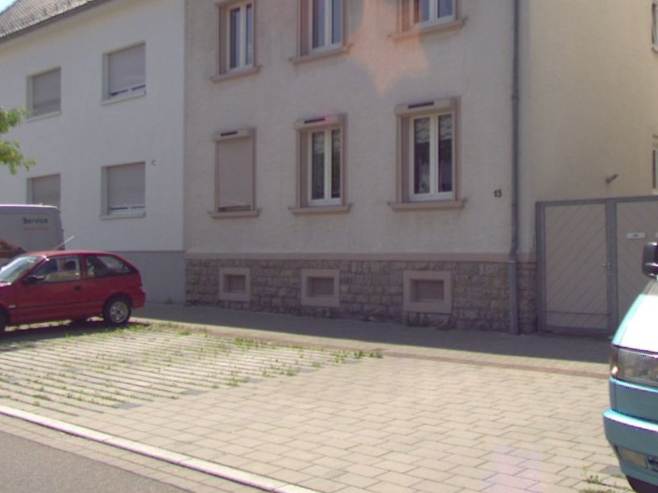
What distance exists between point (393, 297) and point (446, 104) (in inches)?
133

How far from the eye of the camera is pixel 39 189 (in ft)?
76.6

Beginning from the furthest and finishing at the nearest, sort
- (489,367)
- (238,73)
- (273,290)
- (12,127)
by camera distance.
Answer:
(238,73), (273,290), (12,127), (489,367)

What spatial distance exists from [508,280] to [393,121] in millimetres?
3526

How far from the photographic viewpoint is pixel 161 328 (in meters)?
14.8

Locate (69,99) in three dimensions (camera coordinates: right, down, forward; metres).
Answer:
(-6.97, -3.85, 21.93)

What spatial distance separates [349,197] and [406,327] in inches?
103

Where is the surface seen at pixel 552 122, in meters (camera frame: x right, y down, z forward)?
(3.59, -1.94, 12.86)

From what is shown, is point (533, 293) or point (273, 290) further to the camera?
point (273, 290)

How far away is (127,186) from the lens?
20.2 metres

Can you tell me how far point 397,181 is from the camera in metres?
14.1

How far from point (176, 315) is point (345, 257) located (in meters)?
4.60

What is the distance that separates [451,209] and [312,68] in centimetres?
433

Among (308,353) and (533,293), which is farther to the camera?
(533,293)

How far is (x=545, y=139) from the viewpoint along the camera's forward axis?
1267 cm

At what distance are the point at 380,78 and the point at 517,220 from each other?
3841 millimetres

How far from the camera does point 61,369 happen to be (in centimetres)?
1060

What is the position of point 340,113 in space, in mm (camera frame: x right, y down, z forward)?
(225, -2425, 15081)

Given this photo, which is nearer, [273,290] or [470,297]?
[470,297]

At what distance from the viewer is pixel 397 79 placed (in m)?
14.1

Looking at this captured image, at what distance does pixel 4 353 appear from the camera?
12.3 meters

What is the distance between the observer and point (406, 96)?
46.0ft

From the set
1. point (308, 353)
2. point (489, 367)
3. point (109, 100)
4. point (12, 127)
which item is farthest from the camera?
point (109, 100)
